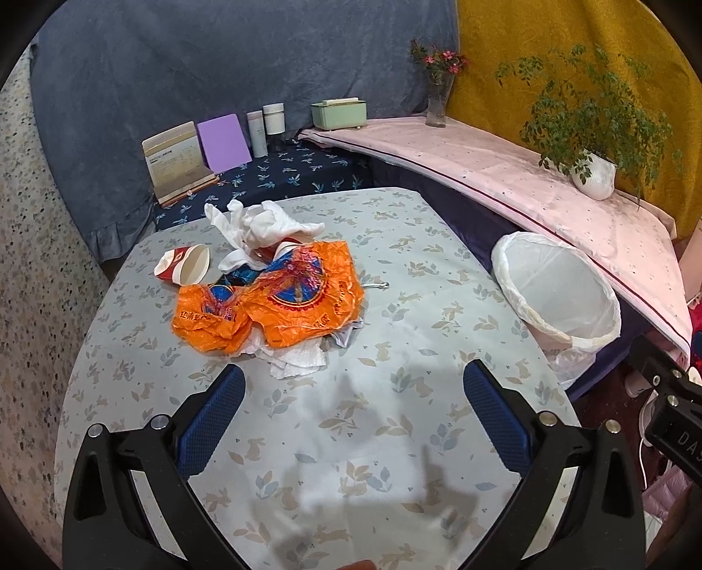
Input: Please report the distance between the lens and the red-and-white paper cup at column 184, row 265. (in centimetres) Just the number.
Output: 34.2
Input: What's the depth to the crumpled orange plastic bag at column 285, row 303, in centimetres? Just the number.
Output: 26.7
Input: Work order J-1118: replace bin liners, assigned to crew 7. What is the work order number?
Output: The work order number is J-1118.
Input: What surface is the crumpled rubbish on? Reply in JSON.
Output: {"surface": "table with a leaf-patterned cover"}
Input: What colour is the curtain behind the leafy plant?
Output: The curtain behind the leafy plant is mustard yellow.
Input: How far apart are the purple board at column 224, row 143 and the crumpled orange plastic bag at column 285, row 303 in real space, point to point, in centimetres? Just the number.
Output: 87.2
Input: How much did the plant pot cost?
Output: I can't tell the plant pot's price from the photo.
